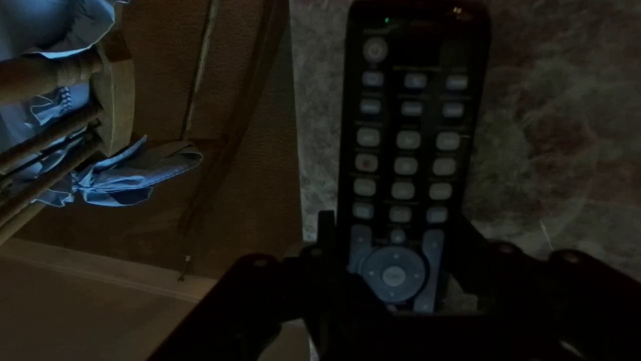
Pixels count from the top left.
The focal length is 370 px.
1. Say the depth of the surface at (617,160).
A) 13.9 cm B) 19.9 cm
A)
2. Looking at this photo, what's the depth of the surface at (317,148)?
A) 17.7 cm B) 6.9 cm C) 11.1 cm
A)
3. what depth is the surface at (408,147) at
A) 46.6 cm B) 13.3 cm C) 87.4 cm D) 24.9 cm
B)
